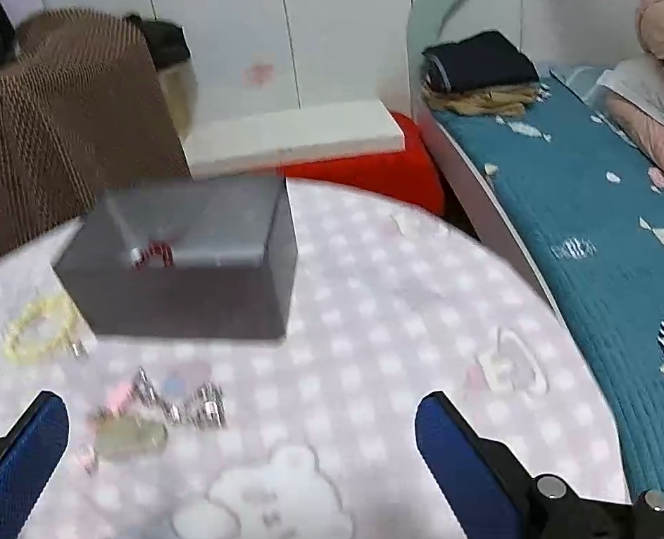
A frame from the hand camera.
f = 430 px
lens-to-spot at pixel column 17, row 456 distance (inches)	3
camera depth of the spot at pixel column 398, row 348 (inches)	10
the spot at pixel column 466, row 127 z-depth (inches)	42
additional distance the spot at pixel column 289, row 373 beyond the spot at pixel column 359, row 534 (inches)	3
